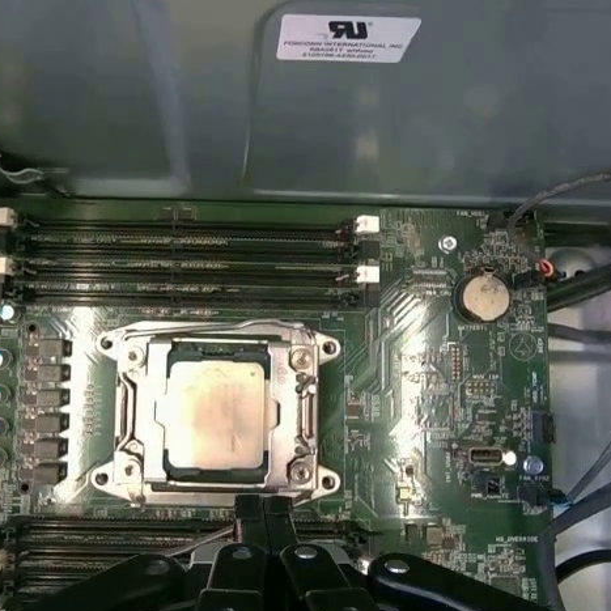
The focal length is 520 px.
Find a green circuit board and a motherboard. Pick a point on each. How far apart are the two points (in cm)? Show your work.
Green circuit board: pixel (429, 386), depth ≈ 22.1 cm
Motherboard: pixel (89, 372), depth ≈ 21.8 cm
Gap in the image plane ≈ 14.4 cm
Depth gap = 22.1 - 21.8 = 0.3 cm
Distance = √(gap in the image plane² + depth gap²) = √(14.4² + 0.3²) = 14.4 cm
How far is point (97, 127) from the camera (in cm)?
16.8
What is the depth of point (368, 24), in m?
0.112
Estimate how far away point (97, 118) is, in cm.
16.1
